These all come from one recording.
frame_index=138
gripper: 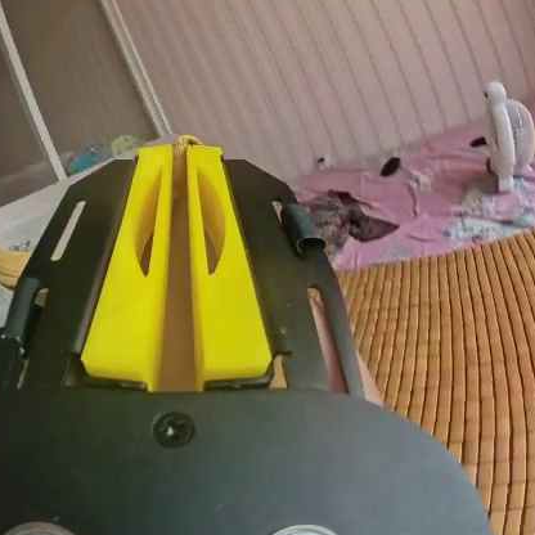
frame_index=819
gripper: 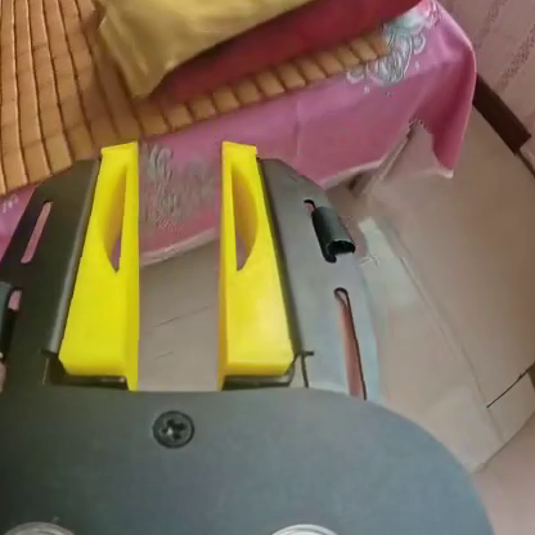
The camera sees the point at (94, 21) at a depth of 34 centimeters.
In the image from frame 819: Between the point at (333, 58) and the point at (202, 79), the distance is 15 centimeters.
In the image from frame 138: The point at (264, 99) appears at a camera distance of 196 centimeters.
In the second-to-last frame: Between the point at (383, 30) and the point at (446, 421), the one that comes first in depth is the point at (446, 421).
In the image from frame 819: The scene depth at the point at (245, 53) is 30 centimeters.
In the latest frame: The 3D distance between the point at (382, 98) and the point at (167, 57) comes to 27 centimeters.
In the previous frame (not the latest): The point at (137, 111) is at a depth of 208 centimeters.
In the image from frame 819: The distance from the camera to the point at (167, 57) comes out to 26 centimeters.
